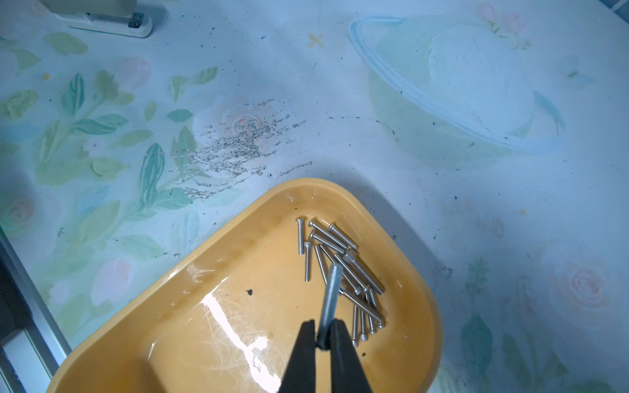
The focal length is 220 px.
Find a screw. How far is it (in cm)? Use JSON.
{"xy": [300, 220], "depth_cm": 22.2}
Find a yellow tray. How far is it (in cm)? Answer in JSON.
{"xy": [200, 336], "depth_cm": 20.4}
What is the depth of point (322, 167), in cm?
24.1
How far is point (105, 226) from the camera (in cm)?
22.3
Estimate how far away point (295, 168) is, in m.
0.241
